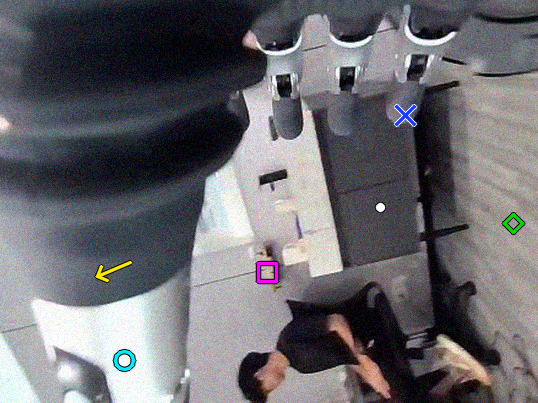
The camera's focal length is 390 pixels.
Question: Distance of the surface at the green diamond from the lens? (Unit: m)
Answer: ~1.48 m

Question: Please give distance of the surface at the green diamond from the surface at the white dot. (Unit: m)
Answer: ~0.51 m

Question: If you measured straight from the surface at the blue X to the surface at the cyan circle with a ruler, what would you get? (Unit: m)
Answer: ~0.16 m

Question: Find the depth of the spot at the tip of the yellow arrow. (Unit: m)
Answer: ~0.08 m

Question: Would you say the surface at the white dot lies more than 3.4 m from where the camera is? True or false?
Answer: false

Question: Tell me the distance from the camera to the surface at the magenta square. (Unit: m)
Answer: ~2.18 m

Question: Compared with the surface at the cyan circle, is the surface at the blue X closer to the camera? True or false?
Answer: false

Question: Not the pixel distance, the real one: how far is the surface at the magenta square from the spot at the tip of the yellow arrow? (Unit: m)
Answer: ~2.13 m

